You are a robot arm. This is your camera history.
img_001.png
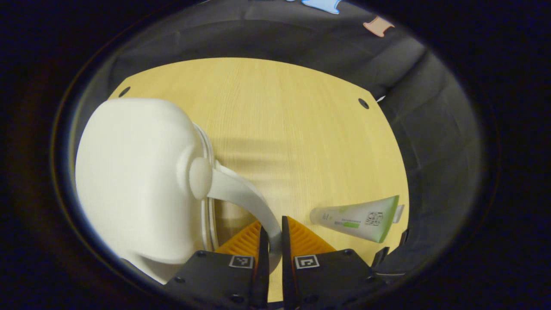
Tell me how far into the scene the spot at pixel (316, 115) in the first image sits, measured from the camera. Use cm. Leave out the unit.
29.0

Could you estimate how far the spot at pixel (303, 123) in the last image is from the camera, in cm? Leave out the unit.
26.8

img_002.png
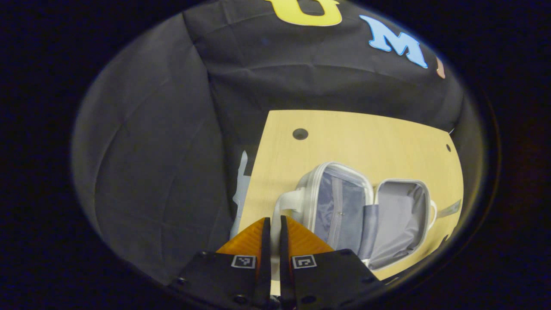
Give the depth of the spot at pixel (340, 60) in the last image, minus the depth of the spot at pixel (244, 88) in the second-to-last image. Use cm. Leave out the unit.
22.4

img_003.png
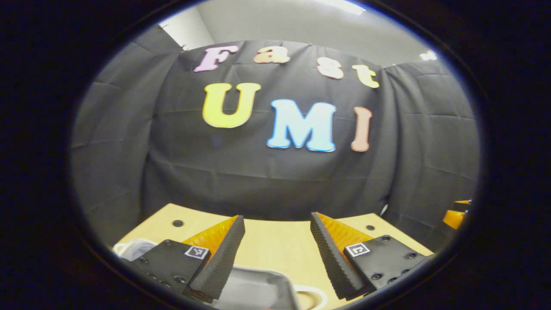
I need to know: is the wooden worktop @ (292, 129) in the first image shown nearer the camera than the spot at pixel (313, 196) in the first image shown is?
no

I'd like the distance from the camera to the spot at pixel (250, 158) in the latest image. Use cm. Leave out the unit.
82.9

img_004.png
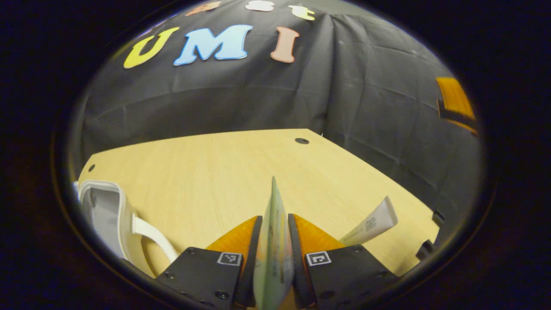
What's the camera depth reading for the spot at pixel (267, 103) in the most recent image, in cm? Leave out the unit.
77.5

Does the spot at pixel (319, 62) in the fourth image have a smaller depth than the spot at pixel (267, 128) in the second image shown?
no

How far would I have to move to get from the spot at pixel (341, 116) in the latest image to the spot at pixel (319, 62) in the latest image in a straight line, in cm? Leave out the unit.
48.8

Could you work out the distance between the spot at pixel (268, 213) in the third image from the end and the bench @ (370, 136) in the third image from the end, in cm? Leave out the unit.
50.4

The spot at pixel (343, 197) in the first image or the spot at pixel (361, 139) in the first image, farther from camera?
spot at pixel (361, 139) in the first image

